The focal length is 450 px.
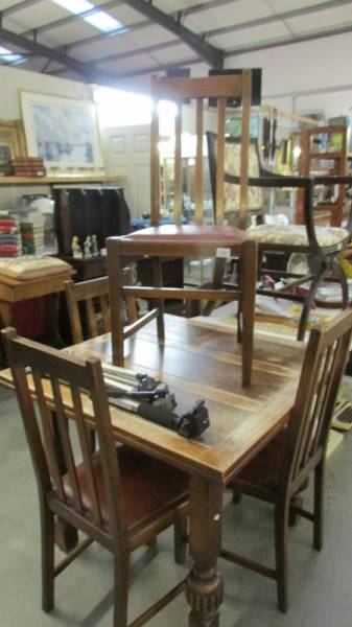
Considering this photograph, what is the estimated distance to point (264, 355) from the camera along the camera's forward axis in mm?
1612

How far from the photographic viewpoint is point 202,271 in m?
4.90

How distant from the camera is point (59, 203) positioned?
3488 millimetres

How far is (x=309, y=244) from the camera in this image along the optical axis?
2020 mm

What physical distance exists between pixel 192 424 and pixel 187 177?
14.7 feet

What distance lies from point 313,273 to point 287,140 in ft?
9.55

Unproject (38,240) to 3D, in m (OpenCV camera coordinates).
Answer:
(-1.11, -0.59, 3.59)

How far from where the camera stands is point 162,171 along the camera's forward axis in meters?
4.83

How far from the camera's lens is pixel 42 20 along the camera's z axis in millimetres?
5832

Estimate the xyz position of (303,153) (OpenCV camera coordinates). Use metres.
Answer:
(1.24, -1.56, 4.33)

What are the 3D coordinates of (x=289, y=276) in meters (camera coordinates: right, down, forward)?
(0.64, -0.21, 2.50)

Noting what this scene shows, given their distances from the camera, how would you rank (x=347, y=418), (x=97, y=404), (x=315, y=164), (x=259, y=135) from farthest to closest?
1. (x=315, y=164)
2. (x=259, y=135)
3. (x=347, y=418)
4. (x=97, y=404)

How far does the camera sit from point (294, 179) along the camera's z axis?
1.93m

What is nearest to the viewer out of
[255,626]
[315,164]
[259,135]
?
[255,626]

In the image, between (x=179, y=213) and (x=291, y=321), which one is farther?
(x=291, y=321)

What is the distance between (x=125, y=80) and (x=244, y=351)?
25.1 ft

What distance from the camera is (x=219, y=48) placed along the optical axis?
6.57 metres

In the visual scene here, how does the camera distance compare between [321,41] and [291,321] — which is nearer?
[291,321]

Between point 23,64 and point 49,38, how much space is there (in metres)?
1.23

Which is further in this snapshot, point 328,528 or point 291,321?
point 291,321

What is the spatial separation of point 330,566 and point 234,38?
6.72 m

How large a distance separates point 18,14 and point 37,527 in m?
6.21

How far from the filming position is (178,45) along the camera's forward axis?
6.52 meters
